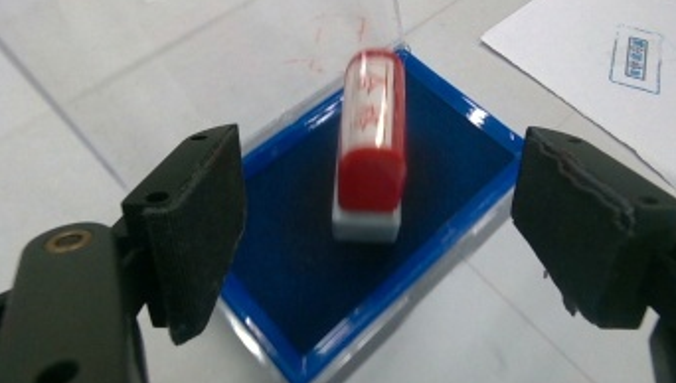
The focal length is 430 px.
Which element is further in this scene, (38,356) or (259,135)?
(259,135)

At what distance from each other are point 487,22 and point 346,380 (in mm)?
198

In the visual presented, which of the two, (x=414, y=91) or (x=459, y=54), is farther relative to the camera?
(x=459, y=54)

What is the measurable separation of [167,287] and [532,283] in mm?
140

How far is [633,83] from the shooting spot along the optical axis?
0.212 m

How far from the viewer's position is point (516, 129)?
201 millimetres

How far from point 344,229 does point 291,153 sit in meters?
0.045

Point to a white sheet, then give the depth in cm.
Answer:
(645,107), 20.5 cm

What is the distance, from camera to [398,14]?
8.75 inches

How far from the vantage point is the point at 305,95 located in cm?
21.3

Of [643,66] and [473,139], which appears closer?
[473,139]

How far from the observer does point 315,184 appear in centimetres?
17.1

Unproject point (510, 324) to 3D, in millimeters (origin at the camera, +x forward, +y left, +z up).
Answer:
(158, -65, -50)

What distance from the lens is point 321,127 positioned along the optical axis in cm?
18.3

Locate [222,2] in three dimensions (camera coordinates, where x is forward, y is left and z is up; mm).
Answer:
(172, 46, 75)

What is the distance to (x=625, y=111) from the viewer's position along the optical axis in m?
0.204

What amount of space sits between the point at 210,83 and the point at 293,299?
9.8cm

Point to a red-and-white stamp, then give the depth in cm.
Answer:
(370, 147), 12.7 cm

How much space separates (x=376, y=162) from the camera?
5.07 inches
